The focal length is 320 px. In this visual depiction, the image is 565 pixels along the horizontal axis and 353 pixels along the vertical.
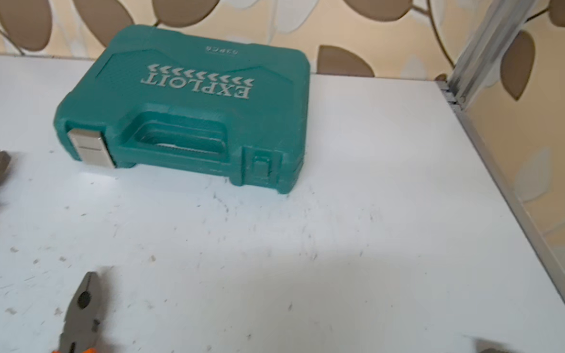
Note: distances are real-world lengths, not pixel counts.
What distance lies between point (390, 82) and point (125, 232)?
1.393ft

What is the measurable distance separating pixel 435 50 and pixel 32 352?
605 mm

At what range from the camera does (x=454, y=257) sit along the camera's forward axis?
1.064 feet

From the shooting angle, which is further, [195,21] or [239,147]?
[195,21]

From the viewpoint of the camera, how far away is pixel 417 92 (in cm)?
50.5

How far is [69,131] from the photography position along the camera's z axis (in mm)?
304

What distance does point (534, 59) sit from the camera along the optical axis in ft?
1.49

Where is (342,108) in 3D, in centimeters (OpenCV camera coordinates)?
(8.3, -8.7, 46.0)

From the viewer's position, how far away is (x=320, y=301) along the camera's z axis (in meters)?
0.28

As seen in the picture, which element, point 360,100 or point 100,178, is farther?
point 360,100

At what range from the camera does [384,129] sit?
0.44 meters

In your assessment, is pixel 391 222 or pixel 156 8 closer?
pixel 391 222

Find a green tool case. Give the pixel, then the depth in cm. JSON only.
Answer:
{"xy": [186, 110], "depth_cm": 33.3}

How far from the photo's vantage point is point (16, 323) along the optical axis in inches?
9.23

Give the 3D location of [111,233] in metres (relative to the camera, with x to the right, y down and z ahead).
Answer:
(-0.160, 0.050, 0.292)

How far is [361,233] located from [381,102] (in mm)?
226

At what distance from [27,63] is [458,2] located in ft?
1.98

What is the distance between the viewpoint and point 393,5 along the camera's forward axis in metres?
0.48
